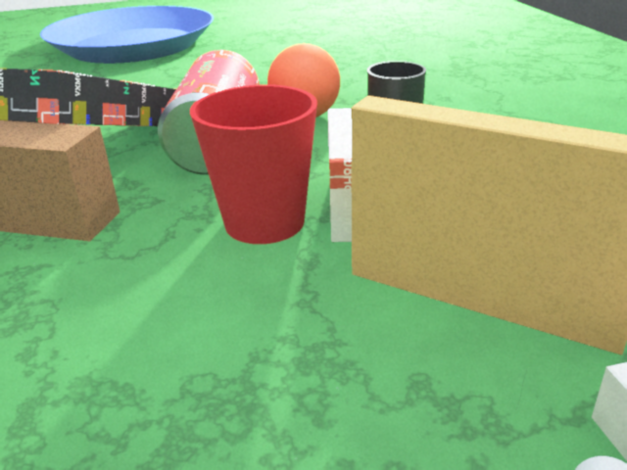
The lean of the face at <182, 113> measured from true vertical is 0°.
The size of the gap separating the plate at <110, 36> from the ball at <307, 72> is 225 millimeters.
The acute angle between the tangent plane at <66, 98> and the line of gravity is 0°.
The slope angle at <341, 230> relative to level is 90°.
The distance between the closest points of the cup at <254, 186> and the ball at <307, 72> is 127 millimeters.
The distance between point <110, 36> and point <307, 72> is 455 millimeters.
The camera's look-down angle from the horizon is 32°.
